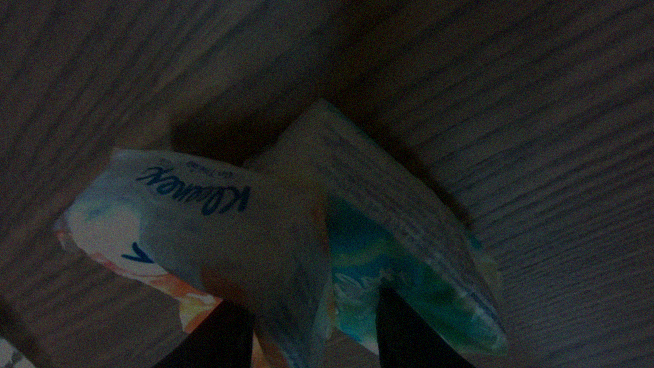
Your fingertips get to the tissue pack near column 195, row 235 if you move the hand 1.1 inches to the left, 1.1 inches up and 0.4 inches back.
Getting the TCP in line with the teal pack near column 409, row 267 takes 0.9 inches to the right and 0.6 inches up.
